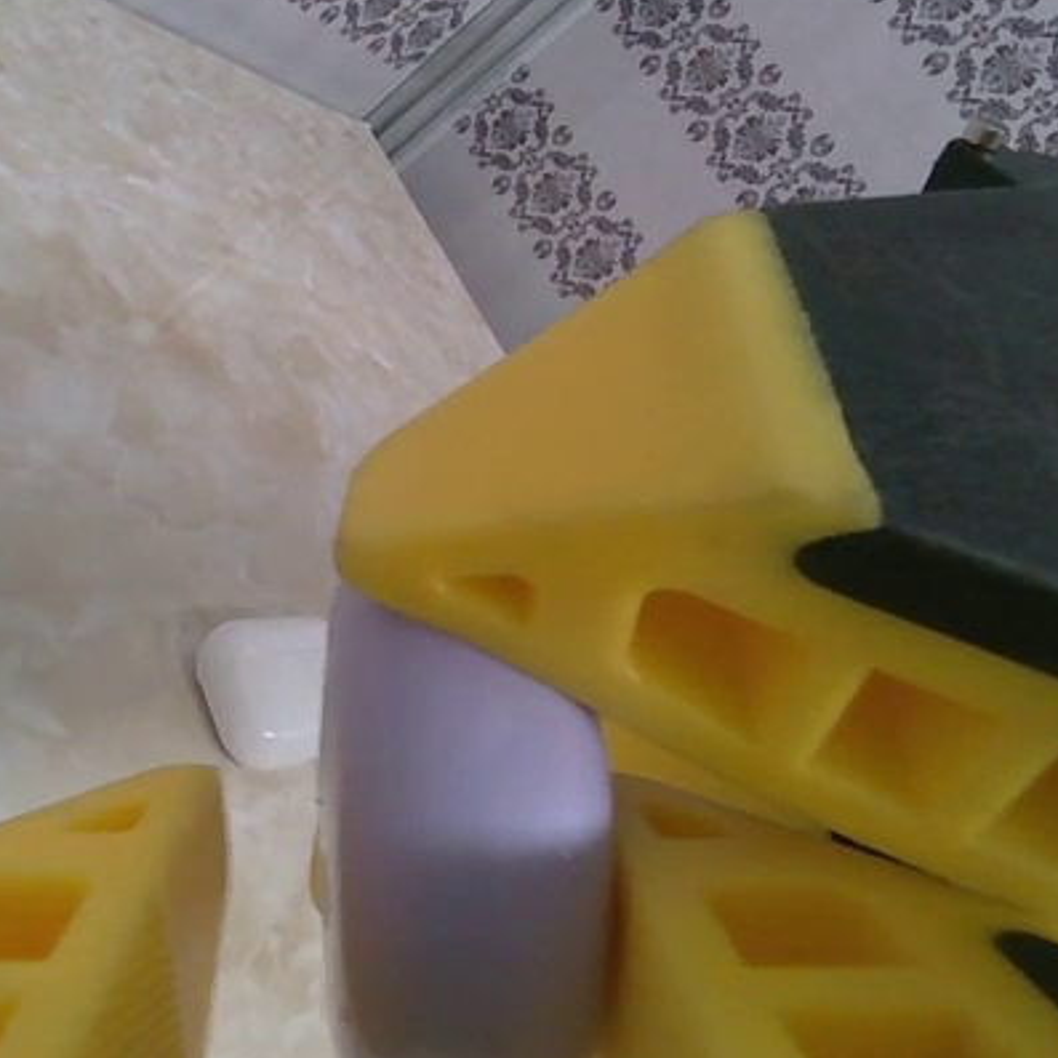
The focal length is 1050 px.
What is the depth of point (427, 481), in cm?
7.6
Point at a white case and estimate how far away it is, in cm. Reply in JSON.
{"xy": [259, 694], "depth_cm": 29.6}
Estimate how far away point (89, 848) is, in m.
0.07
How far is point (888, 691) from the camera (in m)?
0.07
